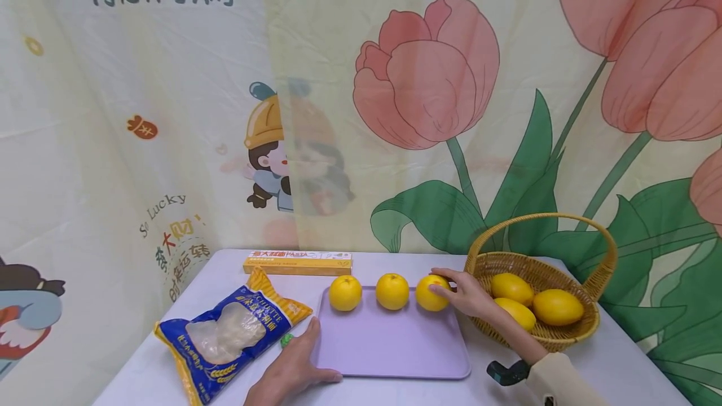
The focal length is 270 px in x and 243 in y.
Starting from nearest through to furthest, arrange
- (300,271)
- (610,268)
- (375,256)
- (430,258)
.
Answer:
(610,268) < (300,271) < (375,256) < (430,258)

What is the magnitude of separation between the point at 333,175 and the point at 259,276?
12.33 inches

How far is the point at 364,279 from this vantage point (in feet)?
2.275

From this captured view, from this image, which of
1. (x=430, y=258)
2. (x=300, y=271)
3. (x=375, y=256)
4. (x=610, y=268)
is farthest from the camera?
(x=430, y=258)

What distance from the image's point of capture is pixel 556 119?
0.566 metres

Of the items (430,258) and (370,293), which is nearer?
(370,293)

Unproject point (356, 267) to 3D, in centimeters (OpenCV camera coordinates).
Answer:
(-1.7, 19.5, 73.1)

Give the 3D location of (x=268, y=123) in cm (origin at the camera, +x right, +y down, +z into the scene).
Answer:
(-21.4, -20.3, 60.5)

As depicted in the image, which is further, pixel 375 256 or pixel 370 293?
pixel 375 256

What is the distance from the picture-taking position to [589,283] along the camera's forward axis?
1.793 ft

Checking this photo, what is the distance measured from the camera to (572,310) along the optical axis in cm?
52.8

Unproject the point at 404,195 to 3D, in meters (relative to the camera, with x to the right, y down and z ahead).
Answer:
(0.108, -0.022, 0.684)

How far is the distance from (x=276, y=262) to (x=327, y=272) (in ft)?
0.445

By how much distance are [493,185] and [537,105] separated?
21.5 centimetres

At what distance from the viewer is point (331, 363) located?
0.484m

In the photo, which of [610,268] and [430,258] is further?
[430,258]

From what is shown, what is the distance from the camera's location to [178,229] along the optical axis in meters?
0.759

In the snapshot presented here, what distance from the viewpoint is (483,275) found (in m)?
0.688

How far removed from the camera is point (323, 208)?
715 millimetres

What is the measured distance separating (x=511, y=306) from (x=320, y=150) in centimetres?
54.3

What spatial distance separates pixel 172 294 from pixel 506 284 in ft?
2.655

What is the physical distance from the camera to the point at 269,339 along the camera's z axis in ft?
1.691

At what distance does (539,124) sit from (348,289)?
569mm
